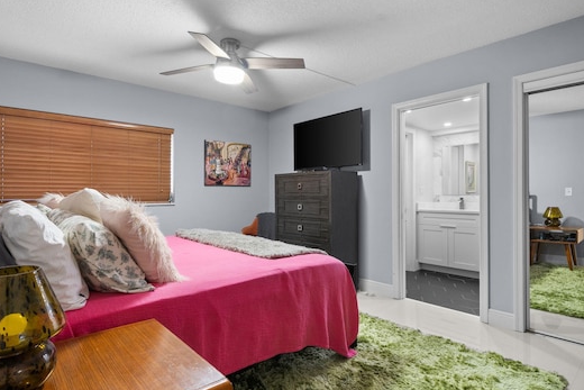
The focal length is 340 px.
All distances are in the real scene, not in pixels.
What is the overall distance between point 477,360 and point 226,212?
3.39 metres

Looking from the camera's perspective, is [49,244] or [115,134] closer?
[49,244]

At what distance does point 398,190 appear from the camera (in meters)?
3.77

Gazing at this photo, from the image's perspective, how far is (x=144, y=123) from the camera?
3.97m

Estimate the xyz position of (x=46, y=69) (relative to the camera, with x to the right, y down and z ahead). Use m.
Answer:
(-2.51, -1.29, 3.24)

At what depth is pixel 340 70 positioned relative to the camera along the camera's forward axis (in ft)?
11.8

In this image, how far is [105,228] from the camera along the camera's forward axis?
5.11 feet

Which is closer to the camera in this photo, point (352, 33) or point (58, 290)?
point (58, 290)

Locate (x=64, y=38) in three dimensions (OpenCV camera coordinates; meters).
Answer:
(-1.92, -1.32, 2.68)

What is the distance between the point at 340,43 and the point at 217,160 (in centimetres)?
242

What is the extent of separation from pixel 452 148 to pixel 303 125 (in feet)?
8.60

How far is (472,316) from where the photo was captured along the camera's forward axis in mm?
3282

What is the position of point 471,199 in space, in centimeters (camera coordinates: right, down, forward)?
(275, 6, 538)

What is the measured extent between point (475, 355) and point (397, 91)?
2600mm

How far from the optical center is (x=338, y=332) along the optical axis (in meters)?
2.25

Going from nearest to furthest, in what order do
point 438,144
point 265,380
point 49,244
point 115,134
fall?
point 49,244 < point 265,380 < point 115,134 < point 438,144

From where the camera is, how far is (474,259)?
15.0 ft

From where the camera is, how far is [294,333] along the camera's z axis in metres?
2.00

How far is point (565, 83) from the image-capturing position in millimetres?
2706

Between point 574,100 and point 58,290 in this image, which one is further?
point 574,100

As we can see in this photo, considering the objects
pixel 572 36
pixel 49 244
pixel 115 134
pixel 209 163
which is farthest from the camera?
pixel 209 163

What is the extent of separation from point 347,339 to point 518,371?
1.06 metres

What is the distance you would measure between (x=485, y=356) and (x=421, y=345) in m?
0.40
